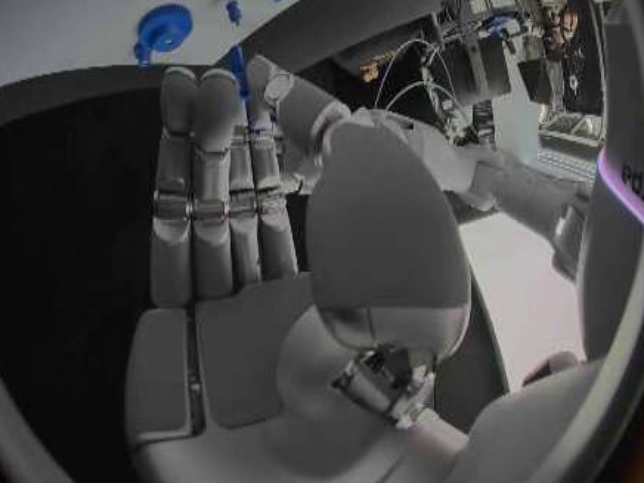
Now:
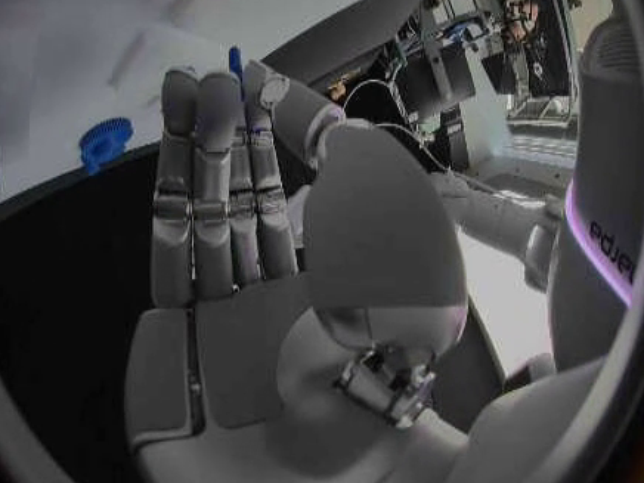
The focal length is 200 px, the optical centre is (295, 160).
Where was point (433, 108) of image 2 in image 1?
[467, 98]
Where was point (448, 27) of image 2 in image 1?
[487, 18]
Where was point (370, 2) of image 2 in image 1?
out of view
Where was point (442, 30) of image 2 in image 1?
[481, 20]
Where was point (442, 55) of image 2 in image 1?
[480, 45]
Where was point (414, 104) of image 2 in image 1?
[449, 88]
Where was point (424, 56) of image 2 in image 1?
[462, 45]
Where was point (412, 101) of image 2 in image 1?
[448, 85]
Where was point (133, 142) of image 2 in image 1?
[182, 55]
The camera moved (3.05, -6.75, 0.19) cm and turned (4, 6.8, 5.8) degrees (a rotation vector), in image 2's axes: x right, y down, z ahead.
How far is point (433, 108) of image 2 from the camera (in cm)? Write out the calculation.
Match in image 1: (467, 98)
Lens distortion: too large to triangulate
Depth by eye ≈ 102.1 cm
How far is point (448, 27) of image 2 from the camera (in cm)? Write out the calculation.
Match in image 1: (487, 18)
Lens distortion: too large to triangulate
Depth by eye ≈ 87.3 cm
